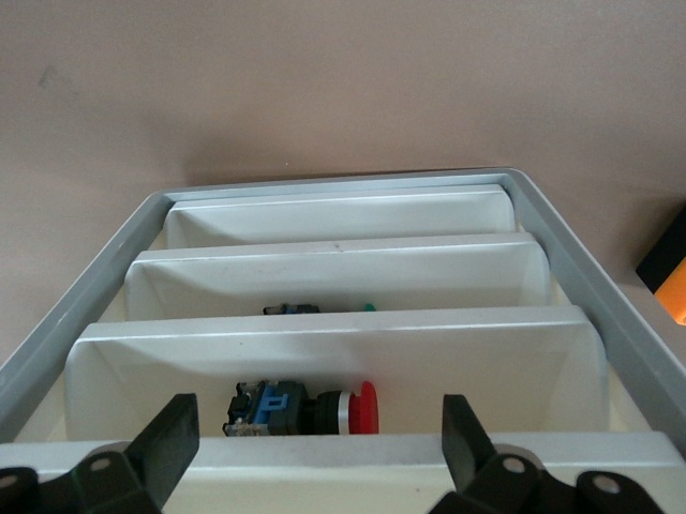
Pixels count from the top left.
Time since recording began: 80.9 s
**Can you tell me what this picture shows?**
It shows a grey-rimmed container with white compartments, one of which holds a red-ended push button, seen from above a gripper's black fingers.

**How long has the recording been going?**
80.9 seconds

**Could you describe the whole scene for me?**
A grey-rimmed container split into white compartments sits on a plain brownish surface. One compartment holds a part with a red end and a blue piece, and another holds a mostly hidden part with a green tip. Black gripper fingers reach in from the bottom, and a black and orange object is cut off at the right edge.

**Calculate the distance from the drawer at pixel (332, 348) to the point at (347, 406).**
3.2 cm

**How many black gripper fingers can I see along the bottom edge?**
There are two black gripper fingers.

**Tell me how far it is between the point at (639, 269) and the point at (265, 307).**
31.7 cm

